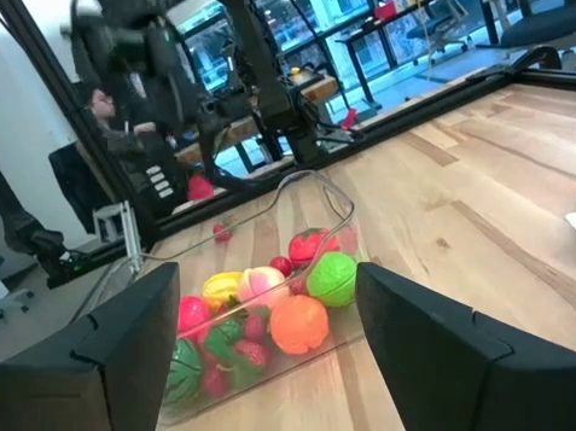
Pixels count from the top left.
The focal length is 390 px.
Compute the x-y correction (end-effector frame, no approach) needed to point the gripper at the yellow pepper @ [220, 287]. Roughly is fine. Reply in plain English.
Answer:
I'd say 30mm left and 143mm down.
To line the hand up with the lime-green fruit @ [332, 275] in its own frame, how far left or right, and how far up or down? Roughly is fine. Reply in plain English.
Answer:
Move the gripper 61mm right and 98mm down.
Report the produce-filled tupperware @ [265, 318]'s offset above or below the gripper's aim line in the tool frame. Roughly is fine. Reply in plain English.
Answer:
Looks like 130mm down.
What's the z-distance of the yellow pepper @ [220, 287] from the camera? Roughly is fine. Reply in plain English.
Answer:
That's 374mm.
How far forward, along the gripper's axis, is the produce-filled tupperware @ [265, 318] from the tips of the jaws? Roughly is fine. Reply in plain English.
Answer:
Roughly 163mm ahead of the tips.
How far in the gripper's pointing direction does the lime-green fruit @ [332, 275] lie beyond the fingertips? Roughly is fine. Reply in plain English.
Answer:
The lime-green fruit @ [332, 275]: 173mm.
